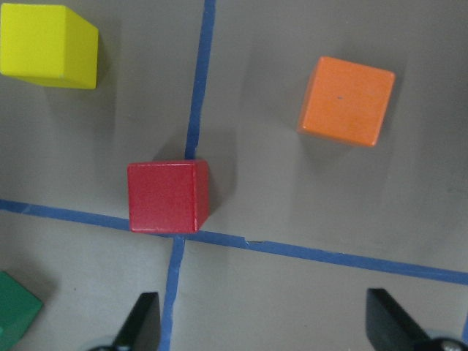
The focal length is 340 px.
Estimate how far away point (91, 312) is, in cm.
29.9
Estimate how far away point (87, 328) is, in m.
0.30
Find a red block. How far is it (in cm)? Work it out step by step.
Pixel: (168, 190)
Endpoints: (128, 197), (207, 196)
Apparent span = √((207 − 128)² + (197 − 196)²) = 79 px
Real span ≈ 5.9 cm
Distance from the camera = focal length × real span / apparent span = 340 × 5.9 / 79 = 25.4 cm
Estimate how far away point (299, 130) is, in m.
0.26
